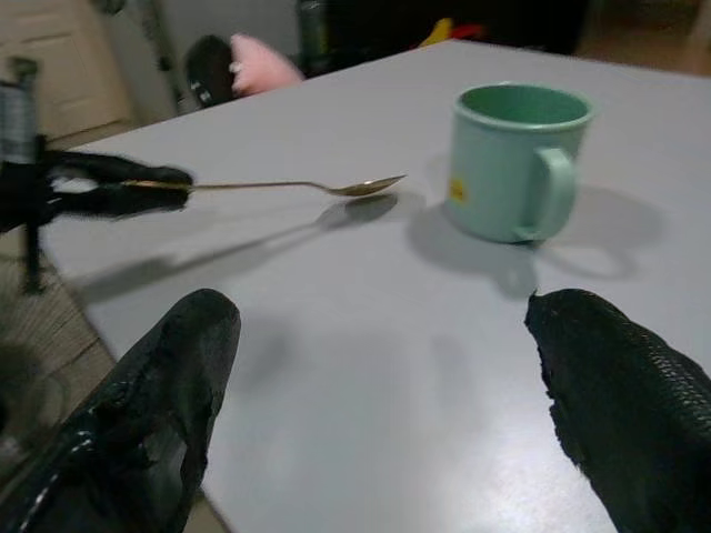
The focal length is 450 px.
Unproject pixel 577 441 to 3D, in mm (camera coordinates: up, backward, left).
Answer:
(-32, -83, -41)

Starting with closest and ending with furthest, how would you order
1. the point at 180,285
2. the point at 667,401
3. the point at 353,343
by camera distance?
the point at 667,401, the point at 353,343, the point at 180,285

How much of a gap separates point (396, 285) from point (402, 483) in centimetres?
11.9

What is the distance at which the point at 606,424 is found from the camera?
2.85 inches

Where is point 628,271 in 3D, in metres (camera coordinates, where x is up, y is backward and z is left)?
(-0.004, -0.272, -0.167)

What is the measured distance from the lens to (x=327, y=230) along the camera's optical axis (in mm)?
323

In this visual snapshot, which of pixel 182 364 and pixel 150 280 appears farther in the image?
pixel 150 280

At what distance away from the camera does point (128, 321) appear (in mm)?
262

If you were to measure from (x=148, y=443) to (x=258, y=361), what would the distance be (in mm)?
175

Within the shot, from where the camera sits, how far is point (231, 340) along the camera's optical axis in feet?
0.320

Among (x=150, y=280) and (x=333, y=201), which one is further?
(x=333, y=201)

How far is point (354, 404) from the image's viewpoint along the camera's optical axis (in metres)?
0.211

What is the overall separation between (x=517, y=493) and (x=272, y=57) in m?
0.923

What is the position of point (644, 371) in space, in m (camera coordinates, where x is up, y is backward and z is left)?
(-0.016, -0.067, -0.043)

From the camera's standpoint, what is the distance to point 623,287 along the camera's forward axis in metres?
0.262

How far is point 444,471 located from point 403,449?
1.9 centimetres

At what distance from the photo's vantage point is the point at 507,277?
273mm

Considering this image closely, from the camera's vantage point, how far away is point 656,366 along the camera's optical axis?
6.6 cm

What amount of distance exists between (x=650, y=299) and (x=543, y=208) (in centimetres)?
7.7

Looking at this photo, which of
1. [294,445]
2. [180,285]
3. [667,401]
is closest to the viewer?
[667,401]

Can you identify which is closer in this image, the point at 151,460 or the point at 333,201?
the point at 151,460

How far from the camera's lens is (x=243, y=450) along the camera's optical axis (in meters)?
0.196

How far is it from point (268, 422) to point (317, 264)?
0.374ft
